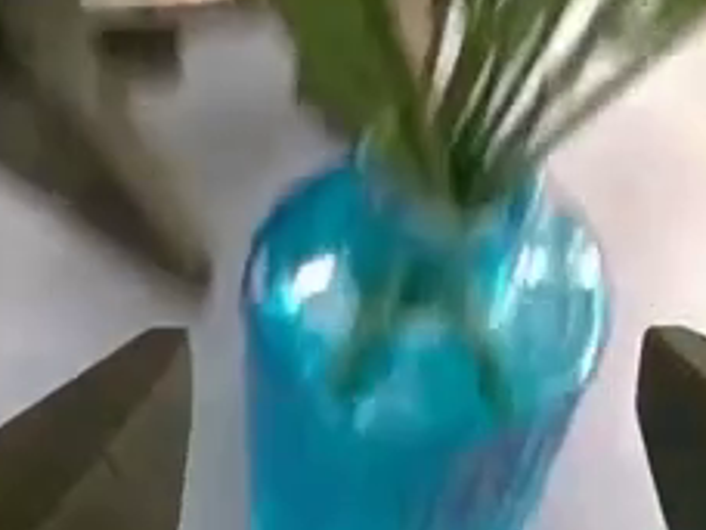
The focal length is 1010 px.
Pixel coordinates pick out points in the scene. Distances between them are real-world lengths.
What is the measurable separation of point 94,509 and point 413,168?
75 mm

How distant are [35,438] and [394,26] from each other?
0.067 metres

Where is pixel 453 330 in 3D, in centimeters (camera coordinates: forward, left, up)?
(15.1, -1.5, -0.9)

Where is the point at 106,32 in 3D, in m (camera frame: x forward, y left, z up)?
(0.240, 0.059, 0.056)

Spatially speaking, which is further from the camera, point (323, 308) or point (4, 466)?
point (323, 308)

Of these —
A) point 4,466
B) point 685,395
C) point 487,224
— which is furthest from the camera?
point 487,224

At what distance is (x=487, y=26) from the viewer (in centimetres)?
11.9

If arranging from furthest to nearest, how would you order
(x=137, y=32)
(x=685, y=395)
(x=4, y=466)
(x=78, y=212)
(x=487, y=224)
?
(x=137, y=32), (x=78, y=212), (x=487, y=224), (x=685, y=395), (x=4, y=466)

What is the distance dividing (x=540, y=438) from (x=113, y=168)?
0.094 meters

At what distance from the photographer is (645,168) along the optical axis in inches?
12.44

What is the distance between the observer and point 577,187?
1.014 ft

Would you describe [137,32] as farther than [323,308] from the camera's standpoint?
Yes

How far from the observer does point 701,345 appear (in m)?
0.100

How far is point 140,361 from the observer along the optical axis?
0.096m

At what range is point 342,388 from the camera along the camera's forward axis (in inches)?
6.07

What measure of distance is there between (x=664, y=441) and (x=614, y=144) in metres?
0.234

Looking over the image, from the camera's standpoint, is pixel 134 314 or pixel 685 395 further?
pixel 134 314

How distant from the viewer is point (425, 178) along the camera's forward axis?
139 mm

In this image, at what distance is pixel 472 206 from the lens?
0.465 feet

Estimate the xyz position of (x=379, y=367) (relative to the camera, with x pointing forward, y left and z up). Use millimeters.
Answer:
(153, -4, -15)

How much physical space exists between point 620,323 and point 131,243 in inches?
5.61

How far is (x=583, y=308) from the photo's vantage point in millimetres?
159

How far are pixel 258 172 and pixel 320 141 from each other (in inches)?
0.90
